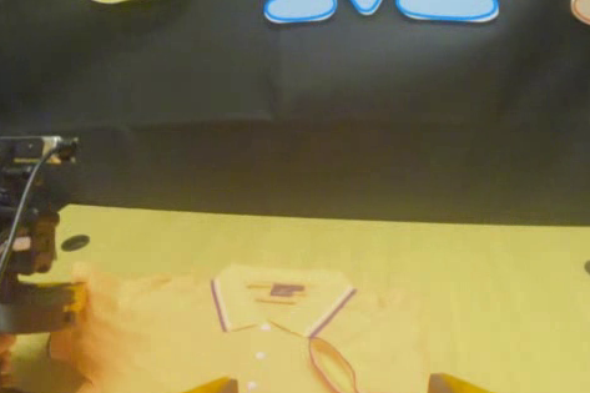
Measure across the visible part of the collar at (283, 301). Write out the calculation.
True size ≈ 15.0 cm
Edges: (214, 297), (343, 306)
Size in pixels = √((343 - 214)² + (306 - 297)²) = 129 px
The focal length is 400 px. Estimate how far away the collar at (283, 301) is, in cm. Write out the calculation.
Depth = focal length × true size / size in pixels = 400 × 15.0 / 129 = 46.5 cm
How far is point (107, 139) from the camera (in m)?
0.631
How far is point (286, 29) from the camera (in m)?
0.534
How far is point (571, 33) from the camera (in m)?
0.482
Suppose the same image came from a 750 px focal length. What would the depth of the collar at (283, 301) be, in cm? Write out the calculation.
Depth = focal length × true size / size in pixels = 750 × 15.0 / 129 = 87.2 cm
